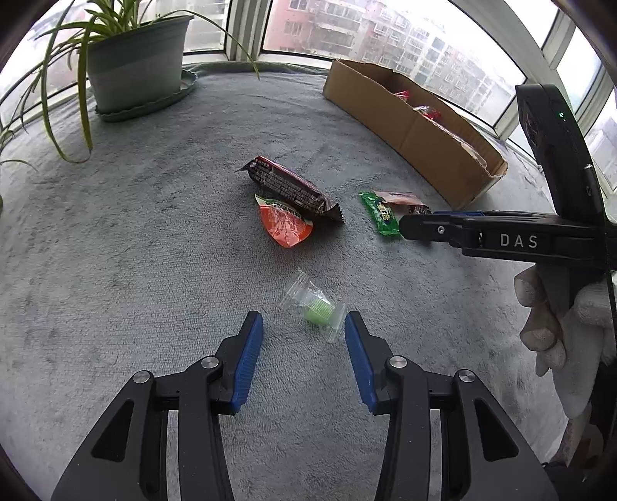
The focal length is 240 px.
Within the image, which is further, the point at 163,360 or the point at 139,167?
the point at 139,167

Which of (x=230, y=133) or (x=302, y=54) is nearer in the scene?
(x=230, y=133)

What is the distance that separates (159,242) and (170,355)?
0.071 m

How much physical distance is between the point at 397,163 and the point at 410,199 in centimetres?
6.3

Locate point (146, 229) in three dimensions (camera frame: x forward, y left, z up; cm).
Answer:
(13.3, 10.6, 1.8)

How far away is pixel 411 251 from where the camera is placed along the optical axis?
0.175m

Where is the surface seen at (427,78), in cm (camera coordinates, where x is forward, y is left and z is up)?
(41.3, -31.1, 45.0)

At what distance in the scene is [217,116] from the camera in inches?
8.26

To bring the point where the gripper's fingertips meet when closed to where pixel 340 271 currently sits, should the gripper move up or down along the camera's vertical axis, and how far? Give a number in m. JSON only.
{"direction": "up", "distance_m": 0.025}

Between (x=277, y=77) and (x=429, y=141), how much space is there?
10.18 inches

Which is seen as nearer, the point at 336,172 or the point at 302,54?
the point at 336,172

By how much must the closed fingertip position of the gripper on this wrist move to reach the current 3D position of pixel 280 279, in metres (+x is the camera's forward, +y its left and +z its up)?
(0.009, 0.014, 0.021)

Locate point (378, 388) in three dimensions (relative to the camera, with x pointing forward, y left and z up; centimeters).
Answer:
(6.9, -2.5, -4.5)

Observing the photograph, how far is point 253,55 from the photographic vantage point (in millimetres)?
295

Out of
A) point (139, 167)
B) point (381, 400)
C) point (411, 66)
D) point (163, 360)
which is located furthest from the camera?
point (411, 66)

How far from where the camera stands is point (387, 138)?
246mm

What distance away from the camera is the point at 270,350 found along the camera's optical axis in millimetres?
118

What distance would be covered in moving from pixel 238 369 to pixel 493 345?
20.7 centimetres

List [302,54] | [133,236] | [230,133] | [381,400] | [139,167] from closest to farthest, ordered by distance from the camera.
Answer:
1. [381,400]
2. [133,236]
3. [139,167]
4. [230,133]
5. [302,54]

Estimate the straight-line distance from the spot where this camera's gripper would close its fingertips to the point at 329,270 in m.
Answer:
0.036

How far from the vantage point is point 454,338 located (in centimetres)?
14.5

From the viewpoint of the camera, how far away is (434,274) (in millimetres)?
169

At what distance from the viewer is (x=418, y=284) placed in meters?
0.161

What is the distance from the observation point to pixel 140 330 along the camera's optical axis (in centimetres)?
10.4

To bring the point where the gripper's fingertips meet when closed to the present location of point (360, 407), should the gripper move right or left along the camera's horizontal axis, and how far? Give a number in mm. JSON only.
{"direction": "right", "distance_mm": 32}

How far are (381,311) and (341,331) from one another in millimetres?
31

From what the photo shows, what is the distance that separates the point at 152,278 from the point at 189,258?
0.026m
